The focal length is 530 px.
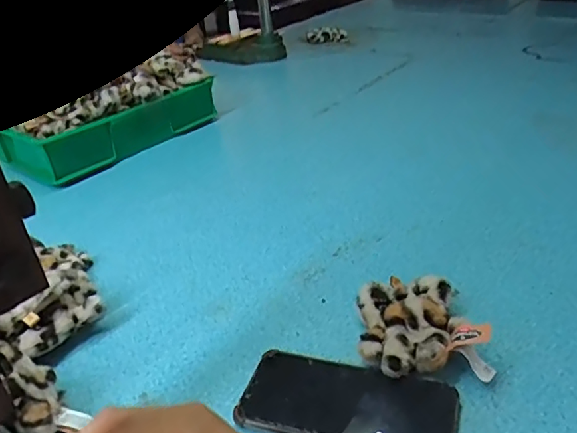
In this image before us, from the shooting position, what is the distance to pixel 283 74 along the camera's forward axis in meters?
1.338

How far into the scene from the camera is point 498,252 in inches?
22.96

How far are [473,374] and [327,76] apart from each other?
93.5 centimetres

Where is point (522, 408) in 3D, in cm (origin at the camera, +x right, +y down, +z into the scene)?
(18.2, 15.0, 40.9)

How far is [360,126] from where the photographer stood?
0.956 m

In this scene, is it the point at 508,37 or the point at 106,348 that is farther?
the point at 508,37

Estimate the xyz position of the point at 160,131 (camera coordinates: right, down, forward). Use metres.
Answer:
(-0.226, -0.150, 0.930)

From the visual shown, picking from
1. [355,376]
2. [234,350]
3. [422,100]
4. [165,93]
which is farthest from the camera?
[422,100]

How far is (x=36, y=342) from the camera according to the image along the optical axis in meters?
0.484

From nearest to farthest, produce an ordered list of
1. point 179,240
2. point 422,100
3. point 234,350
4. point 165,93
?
1. point 234,350
2. point 179,240
3. point 165,93
4. point 422,100

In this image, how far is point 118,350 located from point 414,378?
0.918 ft

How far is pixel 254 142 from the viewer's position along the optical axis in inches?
37.49

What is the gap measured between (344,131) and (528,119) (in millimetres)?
371

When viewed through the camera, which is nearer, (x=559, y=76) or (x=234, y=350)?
(x=234, y=350)

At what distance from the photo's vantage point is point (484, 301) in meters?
0.512

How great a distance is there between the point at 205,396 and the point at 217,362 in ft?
0.122

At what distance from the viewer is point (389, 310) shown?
47.7 cm

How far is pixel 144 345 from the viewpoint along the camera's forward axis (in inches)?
20.23

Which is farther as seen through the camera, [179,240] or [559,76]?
[559,76]

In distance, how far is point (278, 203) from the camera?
2.359 feet

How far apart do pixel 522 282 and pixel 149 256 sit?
1.383 ft

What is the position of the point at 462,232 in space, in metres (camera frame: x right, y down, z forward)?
(0.205, 0.019, 0.620)

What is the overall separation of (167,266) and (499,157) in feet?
1.890
